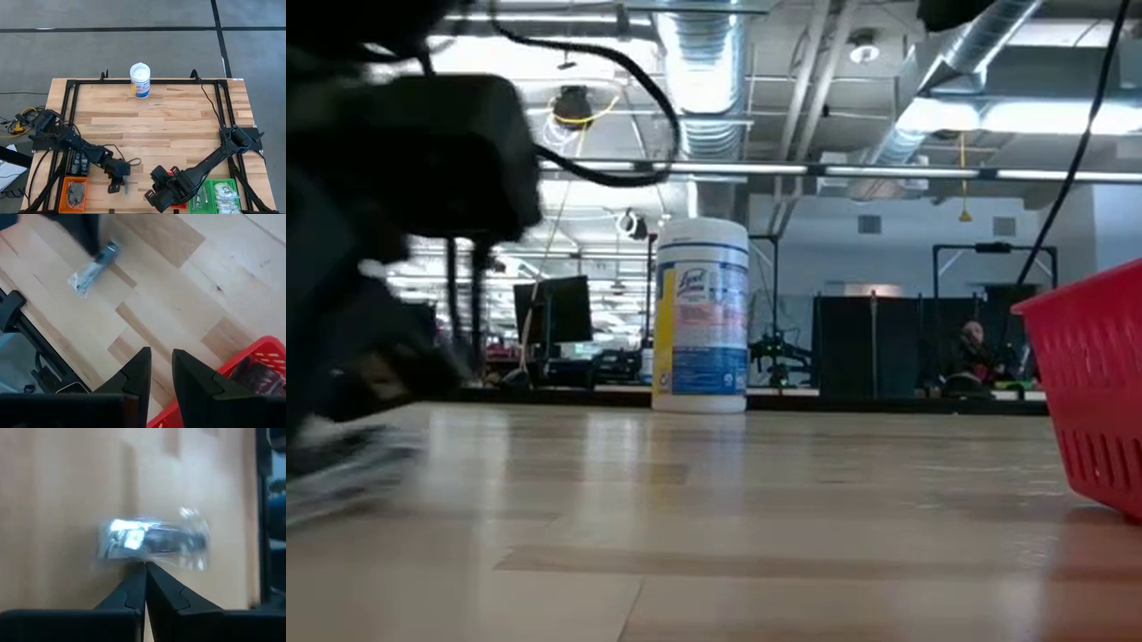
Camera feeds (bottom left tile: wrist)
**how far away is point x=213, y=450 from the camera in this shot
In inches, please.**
~5.8 in

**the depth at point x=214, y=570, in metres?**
~0.150 m

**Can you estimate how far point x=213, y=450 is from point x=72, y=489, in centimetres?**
~11.3 cm

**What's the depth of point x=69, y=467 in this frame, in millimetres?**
~86 mm

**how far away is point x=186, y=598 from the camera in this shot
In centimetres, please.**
~6.5 cm

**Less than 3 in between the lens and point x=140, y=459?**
no

